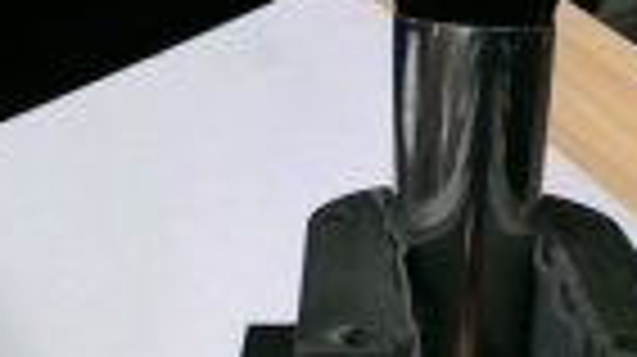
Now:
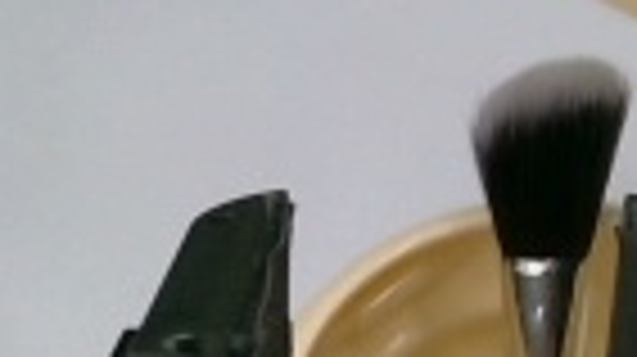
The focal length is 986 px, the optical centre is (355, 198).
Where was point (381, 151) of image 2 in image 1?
out of view
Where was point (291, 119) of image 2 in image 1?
hidden
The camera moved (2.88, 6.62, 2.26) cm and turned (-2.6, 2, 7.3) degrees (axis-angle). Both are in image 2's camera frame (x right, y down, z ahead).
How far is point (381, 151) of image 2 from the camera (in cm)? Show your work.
Match in image 1: out of view, so can't triangulate
Estimated depth ≈ 34.6 cm
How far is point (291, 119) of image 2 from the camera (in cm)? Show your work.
Match in image 1: hidden, so can't triangulate
Estimated depth ≈ 36.9 cm
